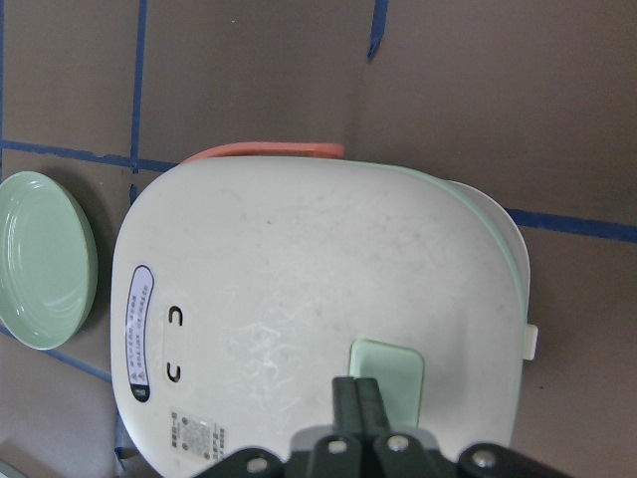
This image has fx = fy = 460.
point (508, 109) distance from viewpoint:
11.8 inches.
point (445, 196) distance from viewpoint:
7.0 inches.
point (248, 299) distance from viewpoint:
7.8 inches.
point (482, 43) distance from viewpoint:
12.0 inches.
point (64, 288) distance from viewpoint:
20.8 inches.
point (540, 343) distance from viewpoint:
11.9 inches.
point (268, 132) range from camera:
15.2 inches.
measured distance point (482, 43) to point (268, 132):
7.0 inches.
